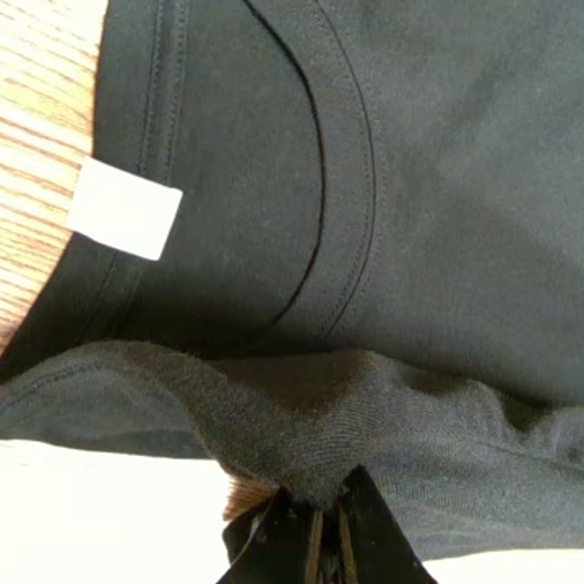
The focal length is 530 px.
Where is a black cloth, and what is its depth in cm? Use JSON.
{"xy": [516, 188], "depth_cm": 22.3}
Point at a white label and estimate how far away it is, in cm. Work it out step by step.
Location: (124, 205)
Opposite edges: (75, 193), (171, 228)
Size in pixels = √((171 - 75)² + (228 - 193)²) = 102 px
Real size ≈ 3.4 cm
Depth = focal length × real size / size in pixels = 530 × 3.4 / 102 = 17.7 cm
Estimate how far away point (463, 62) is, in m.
0.207
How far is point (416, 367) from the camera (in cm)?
22.6
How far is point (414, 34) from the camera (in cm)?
20.0
